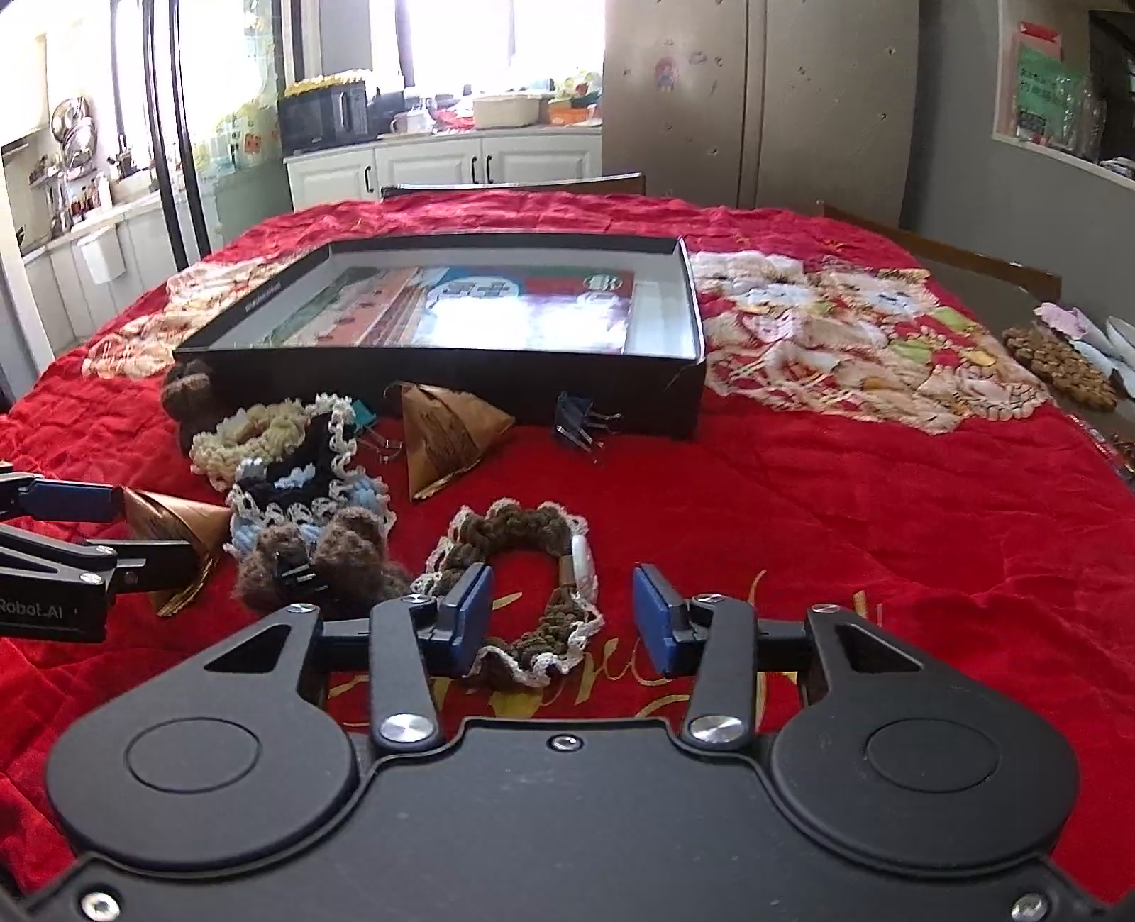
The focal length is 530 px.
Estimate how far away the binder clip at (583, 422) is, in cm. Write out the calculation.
True span ≈ 2.2 cm
Edge pixels: (573, 445), (593, 402)
Span in pixels = √((593 - 573)² + (445 - 402)²) = 47 px
Distance = focal length × true span / span in pixels = 530 × 2.2 / 47 = 24.8 cm
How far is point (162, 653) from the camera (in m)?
0.147
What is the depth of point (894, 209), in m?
1.213
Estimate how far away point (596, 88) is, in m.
1.624
